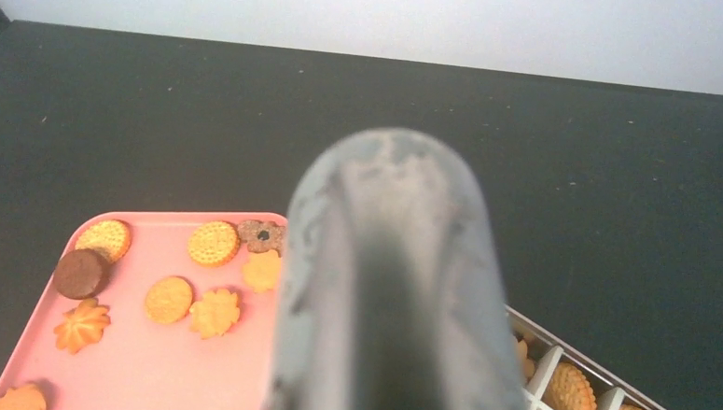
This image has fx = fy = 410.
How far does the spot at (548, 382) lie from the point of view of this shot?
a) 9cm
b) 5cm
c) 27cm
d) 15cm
c)
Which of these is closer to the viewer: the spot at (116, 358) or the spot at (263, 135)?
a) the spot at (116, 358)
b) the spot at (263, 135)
a)
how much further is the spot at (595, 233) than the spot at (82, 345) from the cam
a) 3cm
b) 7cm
b)
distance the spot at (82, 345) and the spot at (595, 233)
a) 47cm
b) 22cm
a)
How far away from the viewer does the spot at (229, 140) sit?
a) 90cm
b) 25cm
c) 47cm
c)
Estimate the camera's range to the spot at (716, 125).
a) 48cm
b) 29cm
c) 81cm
a)
